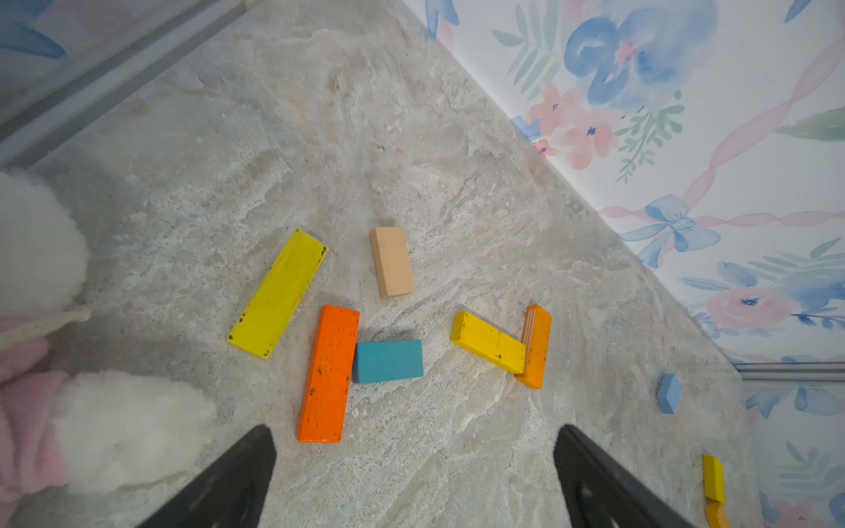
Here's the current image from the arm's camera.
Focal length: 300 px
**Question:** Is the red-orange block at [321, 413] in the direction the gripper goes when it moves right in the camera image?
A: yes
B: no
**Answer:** B: no

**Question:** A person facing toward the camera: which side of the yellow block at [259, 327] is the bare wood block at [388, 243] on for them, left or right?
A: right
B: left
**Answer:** B: left

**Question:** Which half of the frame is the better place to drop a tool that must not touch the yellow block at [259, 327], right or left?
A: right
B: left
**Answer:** A: right

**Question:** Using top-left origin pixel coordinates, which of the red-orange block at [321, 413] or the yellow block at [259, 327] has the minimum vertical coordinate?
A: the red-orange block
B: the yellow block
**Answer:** B: the yellow block

